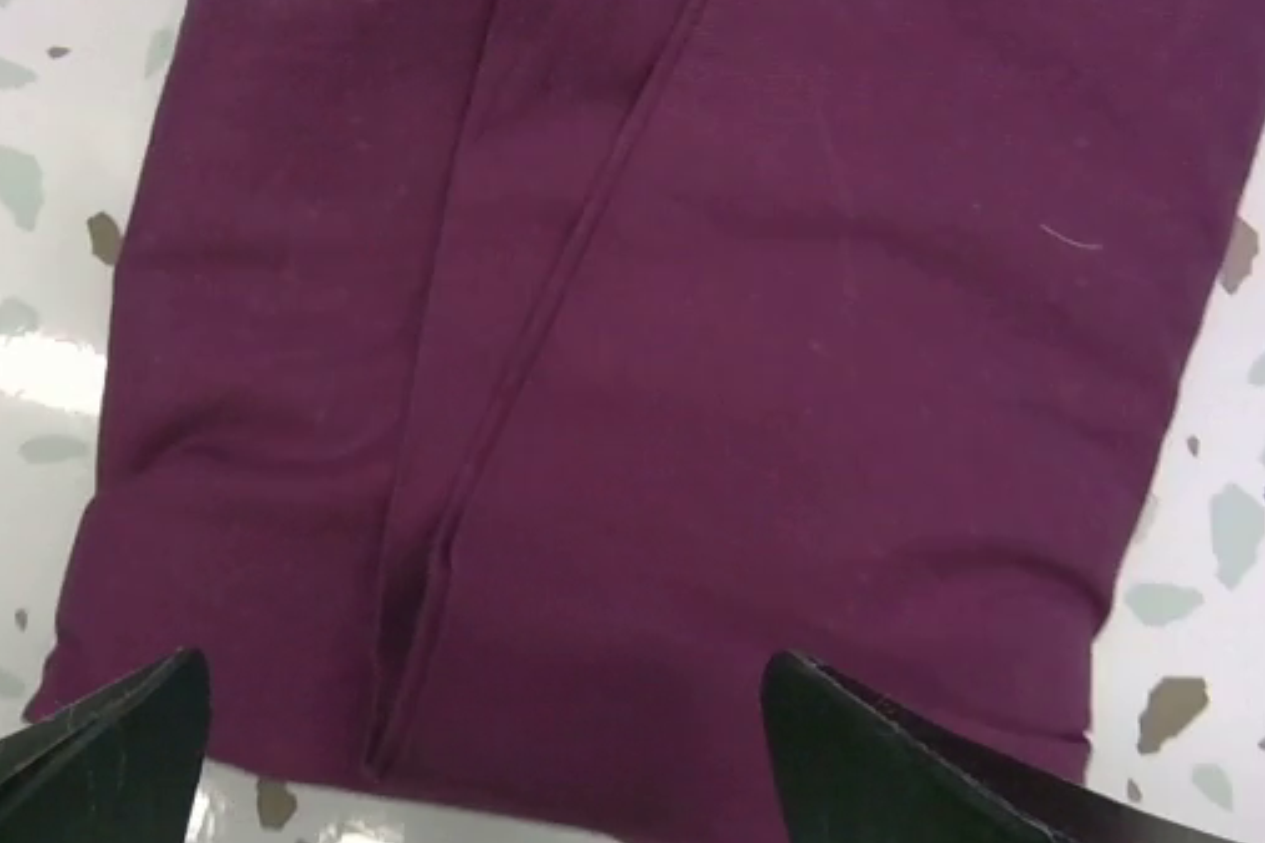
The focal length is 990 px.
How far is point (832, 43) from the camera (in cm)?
21.1
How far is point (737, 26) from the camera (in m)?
0.21
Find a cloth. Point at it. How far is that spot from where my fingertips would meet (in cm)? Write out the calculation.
Where the fingertips would meet: pixel (484, 677), depth ≈ 14.9 cm
Cloth: pixel (615, 325), depth ≈ 21.5 cm
Ahead = object depth - fingertip depth = 21.5 - 14.9 = 6.6 cm
Right of the fingertips ≈ 2.8 cm
Down from the fingertips ≈ -6.9 cm
Total distance = √(ahead² + right² + down²) = √(6.6² + 2.8² + (-6.9)²) = 10.0 cm
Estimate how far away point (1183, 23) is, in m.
0.22
